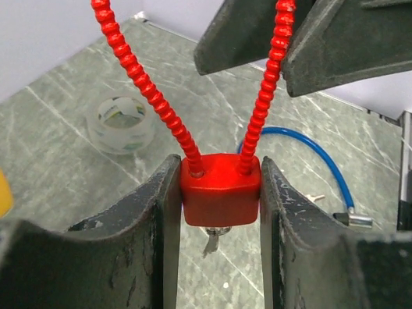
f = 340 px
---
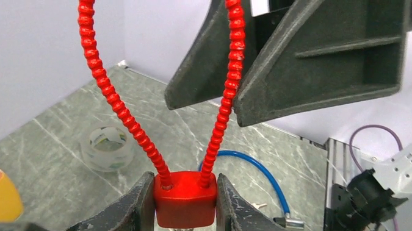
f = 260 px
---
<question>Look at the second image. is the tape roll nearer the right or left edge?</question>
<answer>Left.</answer>
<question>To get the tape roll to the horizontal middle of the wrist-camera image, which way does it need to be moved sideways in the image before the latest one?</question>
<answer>Right.</answer>
